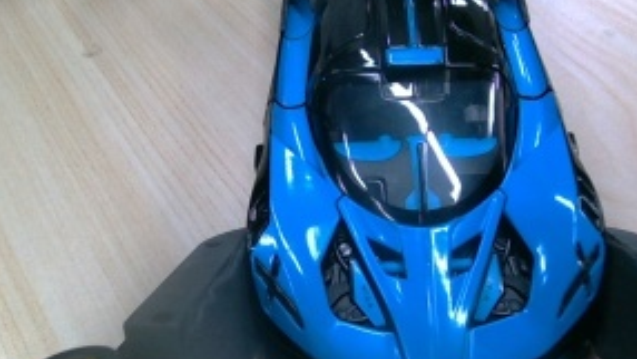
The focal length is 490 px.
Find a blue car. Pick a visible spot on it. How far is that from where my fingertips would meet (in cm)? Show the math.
Where the fingertips would meet: pixel (417, 268), depth ≈ 11.2 cm
Blue car: pixel (424, 219), depth ≈ 8.1 cm
Forward = object depth − fingertip depth = 8.1 − 11.2 = -3.1 cm
Right of the fingertips ≈ -0.1 cm
Down from the fingertips ≈ -1.0 cm
Distance = √(forward² + right² + down²) = √((-3.1)² + (-0.1)² + (-1.0)²) = 3.3 cm
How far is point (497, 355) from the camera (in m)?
0.075
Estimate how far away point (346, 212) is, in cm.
8.2
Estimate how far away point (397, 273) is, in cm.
7.8
